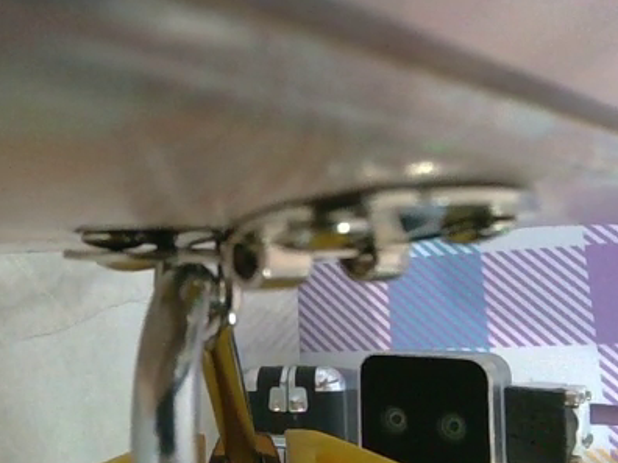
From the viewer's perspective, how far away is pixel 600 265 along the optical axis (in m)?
0.575

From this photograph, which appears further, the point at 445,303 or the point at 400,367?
the point at 445,303

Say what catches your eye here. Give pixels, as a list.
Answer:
- metal hasp [373,228]

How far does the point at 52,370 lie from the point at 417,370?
0.120m

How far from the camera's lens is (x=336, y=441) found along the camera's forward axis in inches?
3.36

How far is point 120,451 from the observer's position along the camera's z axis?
23.9cm

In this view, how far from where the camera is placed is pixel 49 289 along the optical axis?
201 mm

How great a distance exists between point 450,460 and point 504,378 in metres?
0.030

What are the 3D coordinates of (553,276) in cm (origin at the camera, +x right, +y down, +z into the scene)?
(21.9, 4.1, 58.1)

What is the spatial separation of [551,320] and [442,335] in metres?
0.095

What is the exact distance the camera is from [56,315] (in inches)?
8.05

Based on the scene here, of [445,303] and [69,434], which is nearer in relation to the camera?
[69,434]

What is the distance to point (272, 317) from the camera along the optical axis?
1.543 feet

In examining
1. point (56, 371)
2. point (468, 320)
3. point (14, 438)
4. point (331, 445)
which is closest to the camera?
point (331, 445)

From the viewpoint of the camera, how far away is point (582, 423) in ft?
0.668

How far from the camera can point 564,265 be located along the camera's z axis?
581mm

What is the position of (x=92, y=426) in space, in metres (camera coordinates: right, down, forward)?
(-0.080, 0.073, 0.220)

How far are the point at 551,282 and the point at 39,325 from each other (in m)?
0.493
